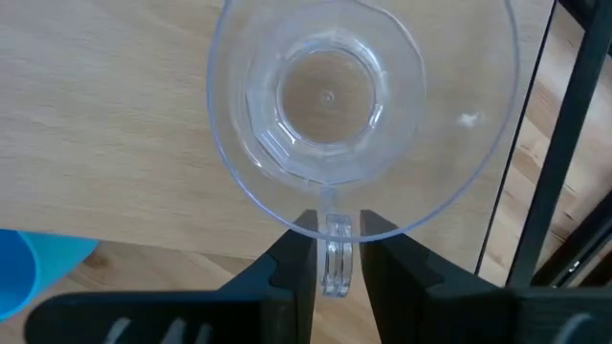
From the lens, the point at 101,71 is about 14 cm away.
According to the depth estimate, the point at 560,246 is 35 cm from the camera.
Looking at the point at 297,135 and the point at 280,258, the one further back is the point at 297,135.
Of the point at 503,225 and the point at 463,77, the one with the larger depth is the point at 503,225.
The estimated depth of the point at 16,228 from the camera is 15 cm.
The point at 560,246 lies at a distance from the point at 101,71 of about 46 cm.
